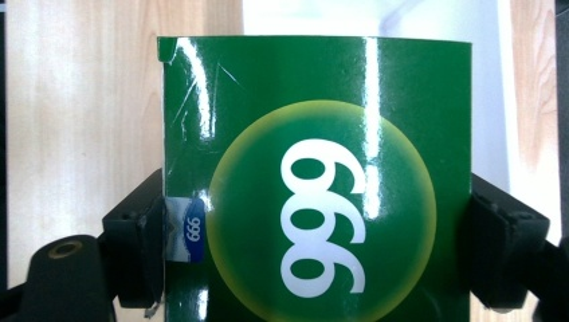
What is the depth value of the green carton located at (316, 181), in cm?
7.4 centimetres

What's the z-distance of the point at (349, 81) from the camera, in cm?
7.2 centimetres

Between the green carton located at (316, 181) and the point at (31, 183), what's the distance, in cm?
30.6 centimetres

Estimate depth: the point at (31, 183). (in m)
0.264 metres

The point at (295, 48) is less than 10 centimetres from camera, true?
yes

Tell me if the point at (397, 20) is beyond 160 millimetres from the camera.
yes

